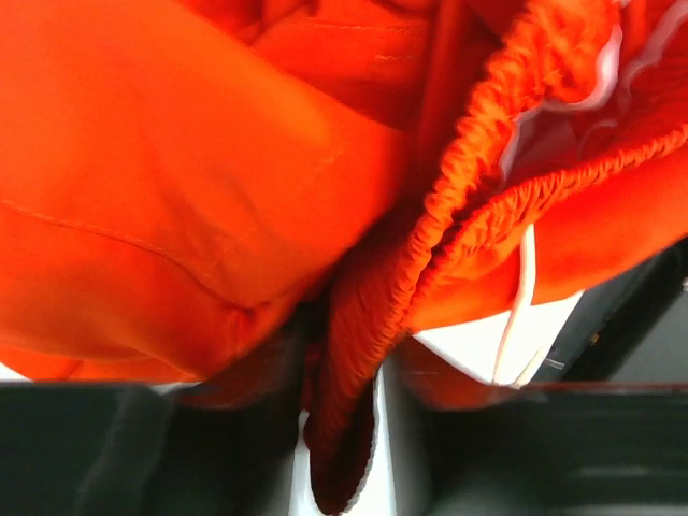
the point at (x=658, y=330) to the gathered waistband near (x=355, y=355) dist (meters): 0.167
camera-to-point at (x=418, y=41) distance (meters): 0.123
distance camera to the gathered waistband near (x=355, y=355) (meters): 0.109
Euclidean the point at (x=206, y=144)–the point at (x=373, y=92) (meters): 0.053
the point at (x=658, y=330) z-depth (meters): 0.195
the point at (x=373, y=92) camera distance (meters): 0.128
